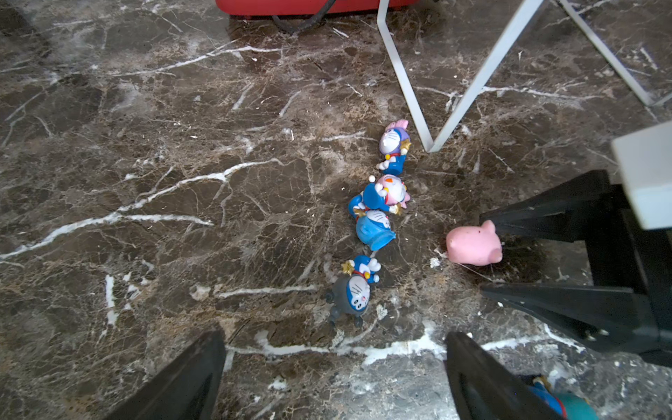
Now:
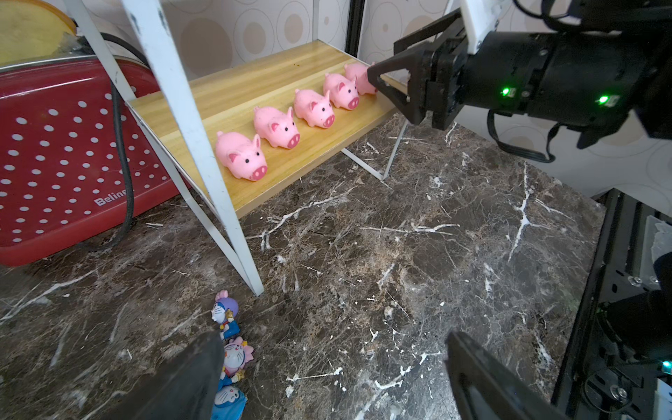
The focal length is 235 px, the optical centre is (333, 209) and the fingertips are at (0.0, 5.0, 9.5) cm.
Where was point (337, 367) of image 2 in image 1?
[499, 277]
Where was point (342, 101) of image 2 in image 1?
out of view
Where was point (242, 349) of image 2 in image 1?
[404, 188]
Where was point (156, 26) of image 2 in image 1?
out of view
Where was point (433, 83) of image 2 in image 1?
out of view
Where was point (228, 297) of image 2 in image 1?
[405, 130]
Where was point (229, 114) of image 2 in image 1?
out of view
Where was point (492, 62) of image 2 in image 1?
out of view
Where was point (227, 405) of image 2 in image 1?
[380, 226]
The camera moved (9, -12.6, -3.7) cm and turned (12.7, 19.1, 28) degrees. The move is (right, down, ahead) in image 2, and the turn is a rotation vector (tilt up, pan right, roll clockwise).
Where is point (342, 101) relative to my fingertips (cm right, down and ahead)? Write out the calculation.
Match in image 1: out of view, so can't triangulate
Depth by eye ≈ 27.0 cm
Right of the camera ≈ 1.0 cm
Down from the camera ≈ -11.7 cm
Offset = (right, down, depth) − fingertips = (1.0, -11.7, 27.0) − (0.0, 5.0, 9.5) = (1.0, -16.7, 17.5) cm
Between the fingers? no
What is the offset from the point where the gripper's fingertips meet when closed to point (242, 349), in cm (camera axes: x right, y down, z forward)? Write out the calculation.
Match in image 1: (404, 188)
Lens distortion: small, but non-square pixels can throw off triangulation
Depth by eye ≈ 25.9 cm
Right of the camera ≈ -10.1 cm
Down from the camera ≈ 14.4 cm
Offset = (right, down, depth) − fingertips = (-10.1, 14.4, 25.9) − (0.0, 5.0, 9.5) = (-10.1, 9.4, 16.4) cm
Between the fingers? no
